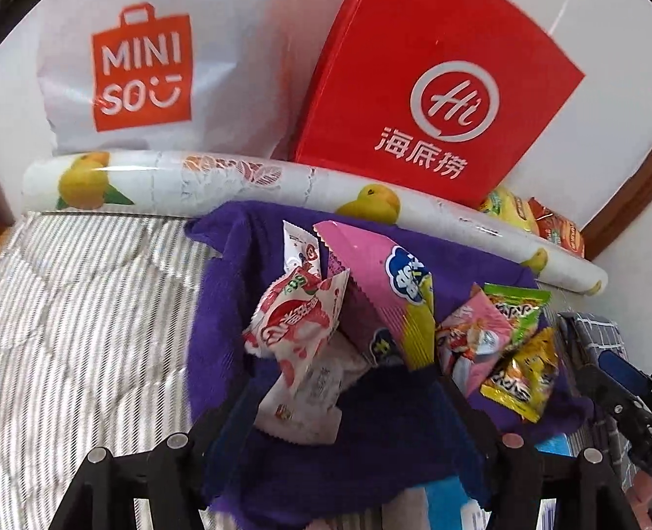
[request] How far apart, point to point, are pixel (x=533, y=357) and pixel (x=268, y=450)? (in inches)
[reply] approx. 8.6 inches
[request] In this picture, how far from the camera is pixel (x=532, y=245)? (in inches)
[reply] approx. 12.4 inches
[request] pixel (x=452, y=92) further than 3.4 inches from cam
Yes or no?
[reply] yes
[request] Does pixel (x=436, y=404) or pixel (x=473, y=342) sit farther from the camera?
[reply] pixel (x=473, y=342)
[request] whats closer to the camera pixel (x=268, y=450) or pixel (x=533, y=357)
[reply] pixel (x=268, y=450)
